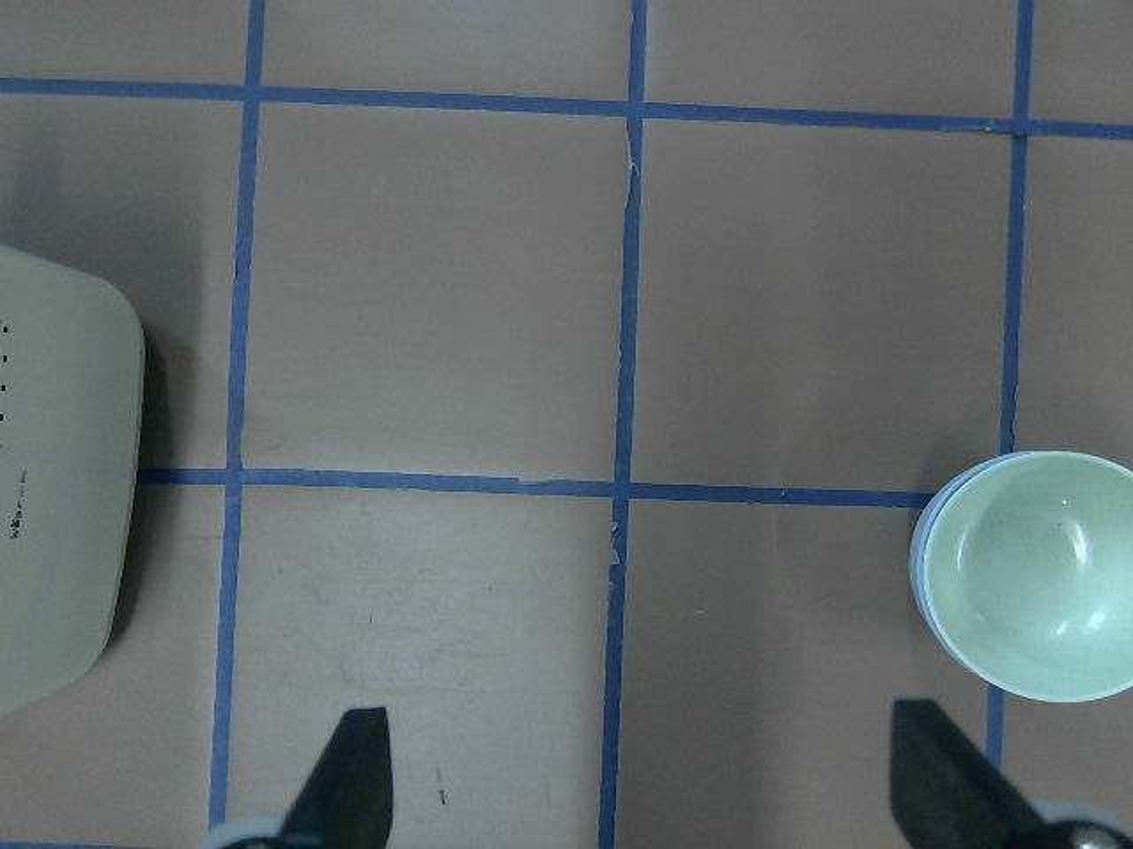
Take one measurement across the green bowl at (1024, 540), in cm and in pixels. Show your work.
True size ≈ 13.3 cm
Edges: (1022, 453), (1022, 694)
Apparent size = 694 - 453 = 241 px
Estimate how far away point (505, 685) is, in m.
0.513
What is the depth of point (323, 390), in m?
0.514
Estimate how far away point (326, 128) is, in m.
0.516
